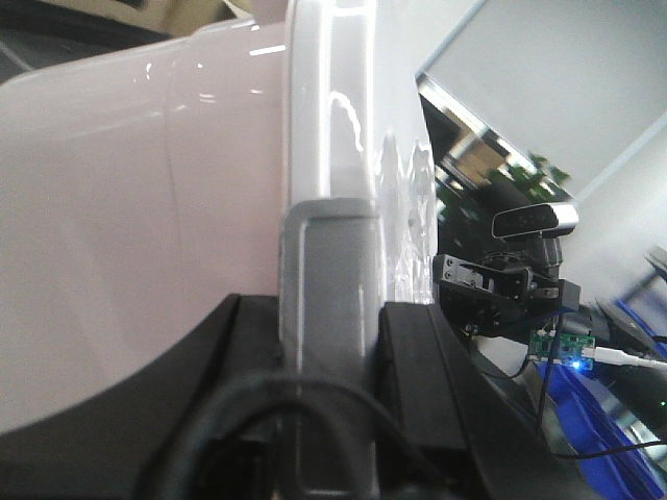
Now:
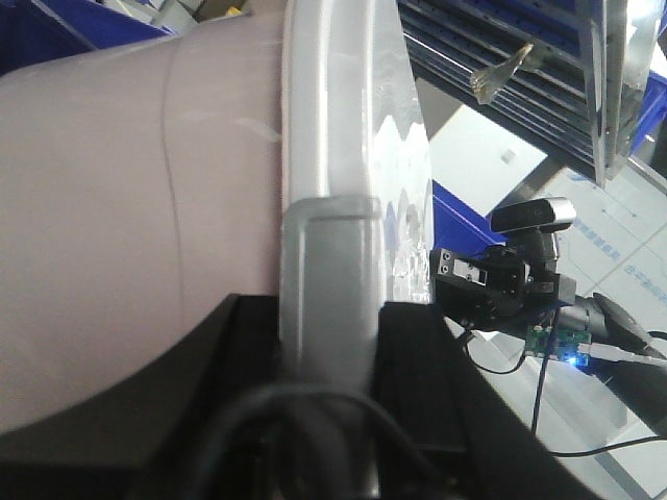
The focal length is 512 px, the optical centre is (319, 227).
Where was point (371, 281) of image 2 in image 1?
[371, 282]
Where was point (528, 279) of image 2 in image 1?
[532, 285]
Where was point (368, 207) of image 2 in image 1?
[368, 209]
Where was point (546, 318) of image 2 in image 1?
[549, 322]
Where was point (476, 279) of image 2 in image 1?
[480, 285]
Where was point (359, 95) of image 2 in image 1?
[359, 96]
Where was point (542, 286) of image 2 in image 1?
[546, 292]
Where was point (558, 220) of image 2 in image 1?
[560, 225]
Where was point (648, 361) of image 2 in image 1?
[652, 365]
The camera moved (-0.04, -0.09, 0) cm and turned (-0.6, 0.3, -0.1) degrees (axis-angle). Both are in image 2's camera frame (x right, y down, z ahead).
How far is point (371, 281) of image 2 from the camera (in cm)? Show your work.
Match in image 1: (371, 282)
Lens distortion: small
With the camera's turn undone = (371, 282) rotated by (0.6, -0.3, 0.1) degrees = (368, 277)
Parallax in y = 277 - 281 = -4 px, too small to triangulate
Estimated depth ~ 9.4 cm
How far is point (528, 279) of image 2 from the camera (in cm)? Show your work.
Match in image 1: (532, 285)
Lens distortion: small
With the camera's turn undone = (532, 285) rotated by (0.6, -0.3, 0.1) degrees = (529, 280)
Parallax in x = 529 - 528 = 1 px, too small to triangulate
Estimated depth ~ 42.3 cm
